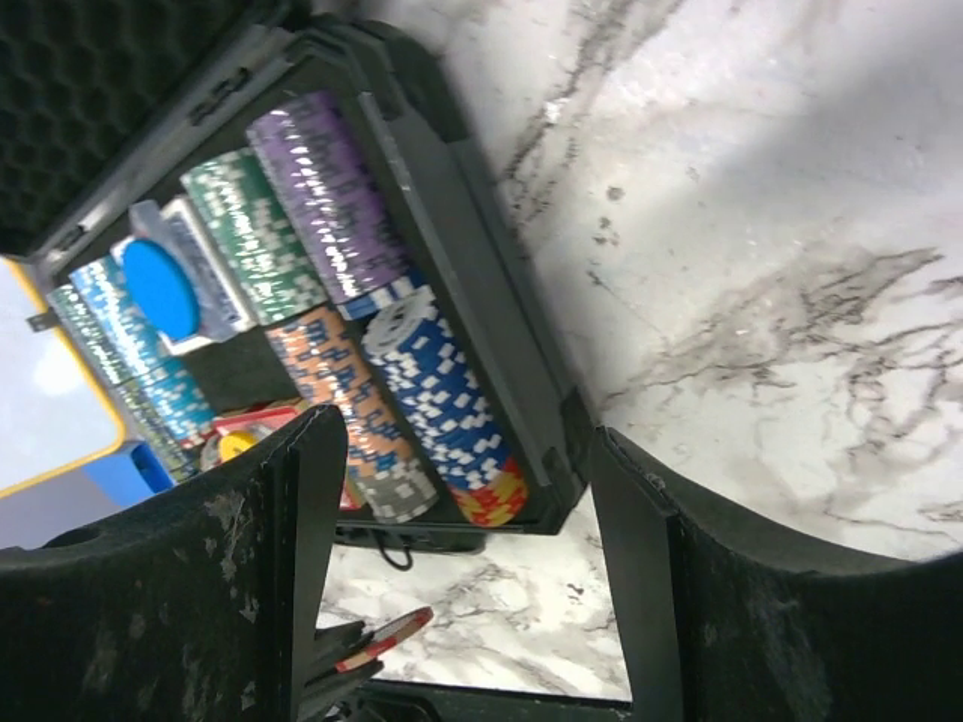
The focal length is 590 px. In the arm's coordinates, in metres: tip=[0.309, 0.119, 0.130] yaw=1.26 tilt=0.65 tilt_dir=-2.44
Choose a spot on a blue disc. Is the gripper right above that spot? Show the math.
Blue disc: pixel (158, 285)
Going straight down, the gripper lands at: (631, 285)
Offset right in the picture ≈ -0.196 m
Offset up in the picture ≈ -0.011 m
Picture right, in the arm's axes = (cos(yaw), sin(yaw)) = (cos(1.26), sin(1.26)) = (0.306, 0.952)
Picture up, in the arm's axes = (-sin(yaw), cos(yaw)) = (-0.952, 0.306)
Move = offset right · picture right + offset up · picture up = -0.196 · (0.306, 0.952) + (-0.011) · (-0.952, 0.306) = (-0.050, -0.190) m
Target = tip + move = (0.309, 0.119) + (-0.050, -0.190) = (0.259, -0.071) m
Length of the move = √((-0.050)² + (-0.190)²) = 0.196 m
Lined up (within 0.02 m)? 0.196 ≥ 0.02, so no
